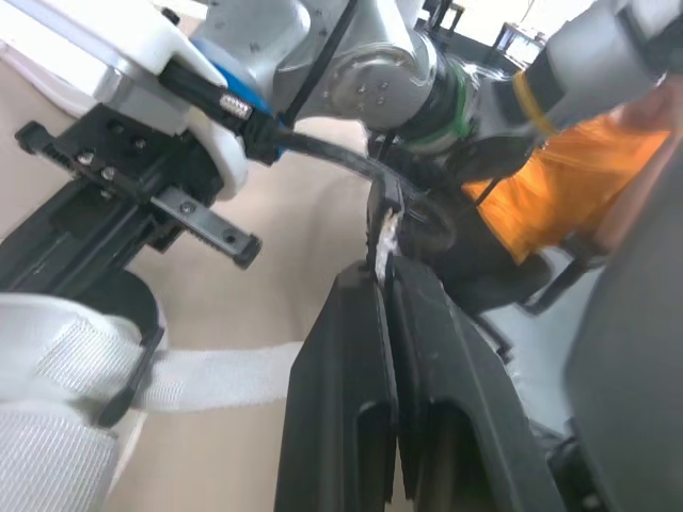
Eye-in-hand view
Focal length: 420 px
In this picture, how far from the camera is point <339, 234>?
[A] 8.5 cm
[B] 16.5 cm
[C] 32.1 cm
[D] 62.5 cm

[C]

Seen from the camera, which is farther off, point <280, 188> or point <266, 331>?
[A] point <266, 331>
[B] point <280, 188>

[B]

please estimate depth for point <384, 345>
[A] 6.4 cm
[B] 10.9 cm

[A]

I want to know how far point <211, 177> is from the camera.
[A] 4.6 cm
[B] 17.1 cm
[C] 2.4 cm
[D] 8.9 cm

[B]

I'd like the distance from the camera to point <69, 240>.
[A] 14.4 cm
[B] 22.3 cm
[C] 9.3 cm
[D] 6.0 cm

[A]

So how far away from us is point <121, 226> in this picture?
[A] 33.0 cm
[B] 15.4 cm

[B]

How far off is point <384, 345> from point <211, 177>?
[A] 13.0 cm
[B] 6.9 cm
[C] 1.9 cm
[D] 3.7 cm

[A]

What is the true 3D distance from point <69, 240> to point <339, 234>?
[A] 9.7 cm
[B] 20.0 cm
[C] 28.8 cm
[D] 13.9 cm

[B]

